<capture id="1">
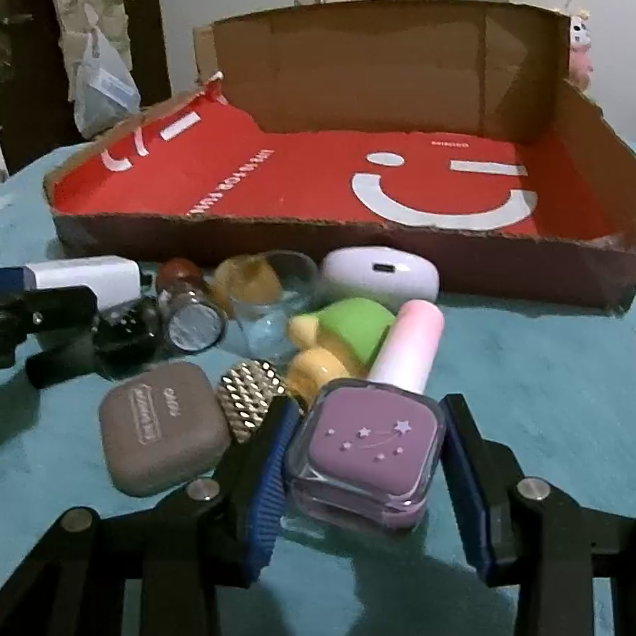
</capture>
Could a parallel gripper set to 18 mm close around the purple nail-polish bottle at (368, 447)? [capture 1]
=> no
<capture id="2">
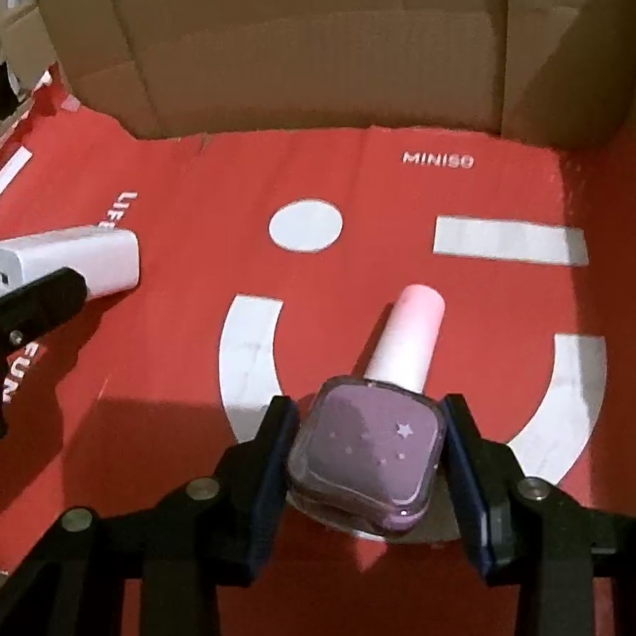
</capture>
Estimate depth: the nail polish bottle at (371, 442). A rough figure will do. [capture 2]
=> about 95 mm
